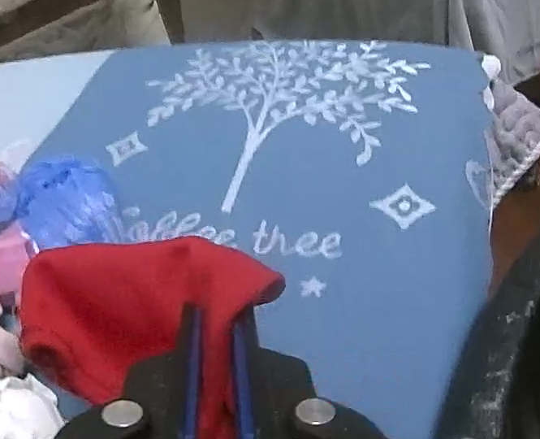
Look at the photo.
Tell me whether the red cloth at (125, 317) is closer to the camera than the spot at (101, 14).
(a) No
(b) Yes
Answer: b
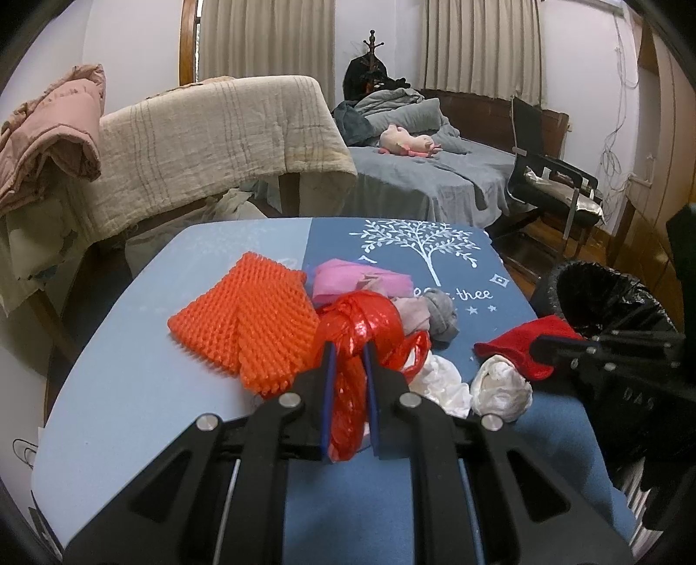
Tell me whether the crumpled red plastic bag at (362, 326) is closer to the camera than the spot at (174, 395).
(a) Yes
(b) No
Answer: a
